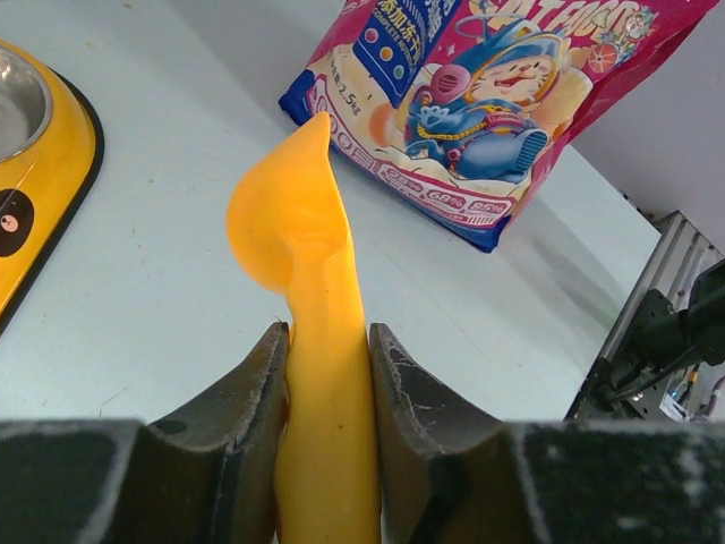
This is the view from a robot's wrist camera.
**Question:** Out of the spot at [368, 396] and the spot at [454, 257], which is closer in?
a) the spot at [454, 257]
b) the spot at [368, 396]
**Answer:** b)

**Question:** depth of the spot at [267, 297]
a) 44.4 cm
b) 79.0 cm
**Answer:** a)

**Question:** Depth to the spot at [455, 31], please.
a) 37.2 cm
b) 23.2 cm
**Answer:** a)

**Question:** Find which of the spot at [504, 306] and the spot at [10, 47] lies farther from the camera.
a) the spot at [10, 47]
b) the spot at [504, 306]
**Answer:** b)

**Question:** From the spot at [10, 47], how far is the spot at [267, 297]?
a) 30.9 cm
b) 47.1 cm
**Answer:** a)

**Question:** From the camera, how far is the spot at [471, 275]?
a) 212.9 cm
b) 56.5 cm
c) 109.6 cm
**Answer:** b)

